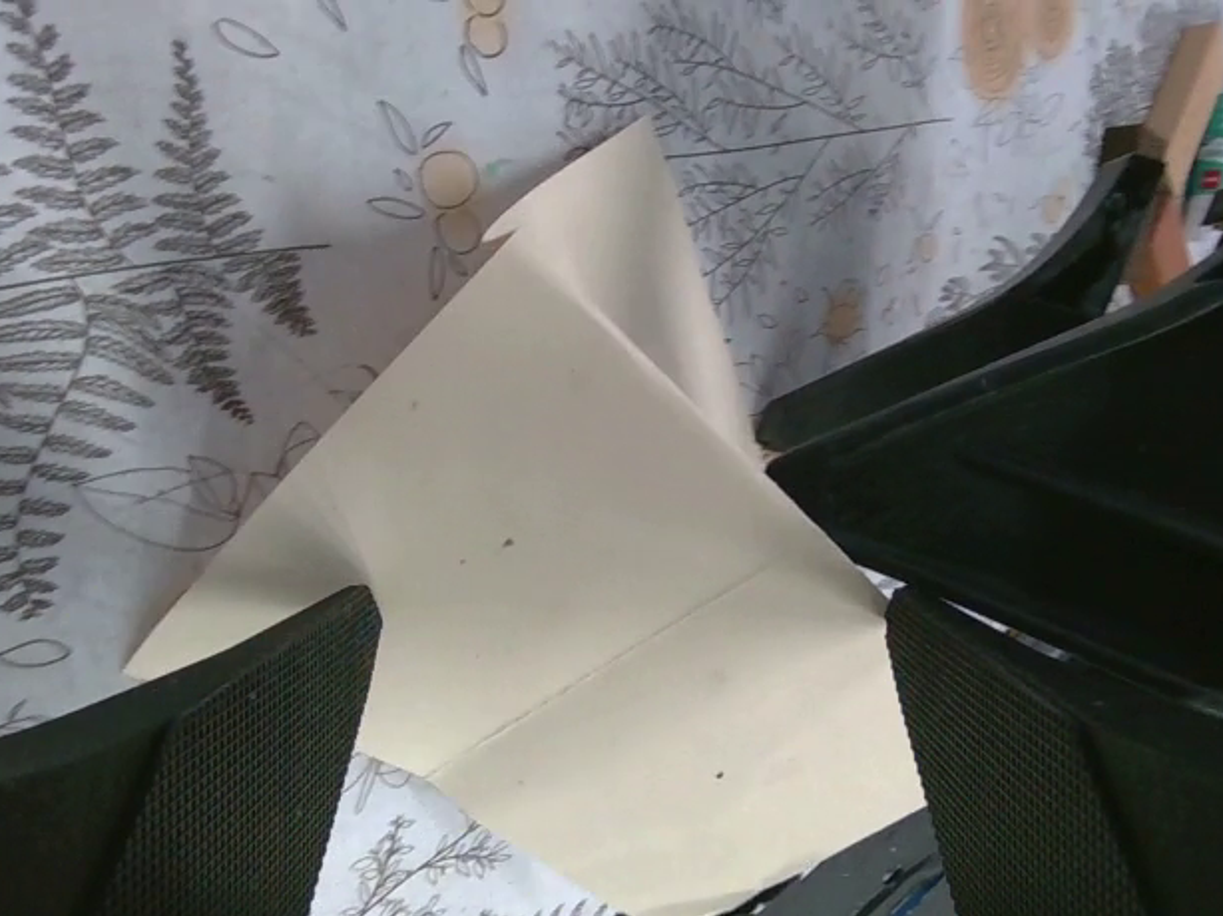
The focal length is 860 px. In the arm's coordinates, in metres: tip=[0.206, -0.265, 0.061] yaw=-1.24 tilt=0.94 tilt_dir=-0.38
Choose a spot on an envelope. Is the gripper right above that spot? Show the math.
Envelope: at (634, 691)
Spot straight below the gripper: (634, 594)
Error right in the picture ≈ 0.004 m
Error up in the picture ≈ -0.022 m
Picture right, in the arm's axes = (cos(yaw), sin(yaw)) = (cos(-1.24), sin(-1.24)) = (0.325, -0.946)
Picture up, in the arm's axes = (-sin(yaw), cos(yaw)) = (0.946, 0.325)
Move = error right * picture right + error up * picture up = 0.004 * (0.325, -0.946) + (-0.022) * (0.946, 0.325) = (-0.020, -0.011) m
New position = tip + move = (0.206, -0.265) + (-0.020, -0.011) = (0.186, -0.276) m
Length of the move = sqrt((-0.020)^2 + (-0.011)^2) = 0.023 m
Lined up (within 0.02 m)? 0.023 >= 0.02, so no
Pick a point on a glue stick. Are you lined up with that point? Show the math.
Glue stick: at (1210, 168)
Spot straight below the gripper: (634, 594)
Error right in the picture ≈ 0.398 m
Error up in the picture ≈ 0.113 m
Picture right, in the arm's axes = (cos(yaw), sin(yaw)) = (cos(-1.24), sin(-1.24)) = (0.325, -0.946)
Picture up, in the arm's axes = (-sin(yaw), cos(yaw)) = (0.946, 0.325)
Move = error right * picture right + error up * picture up = 0.398 * (0.325, -0.946) + 0.113 * (0.946, 0.325) = (0.236, -0.340) m
New position = tip + move = (0.206, -0.265) + (0.236, -0.340) = (0.442, -0.605) m
Length of the move = sqrt(0.236^2 + (-0.340)^2) = 0.414 m
Lined up (within 0.02 m)? 0.414 >= 0.02, so no
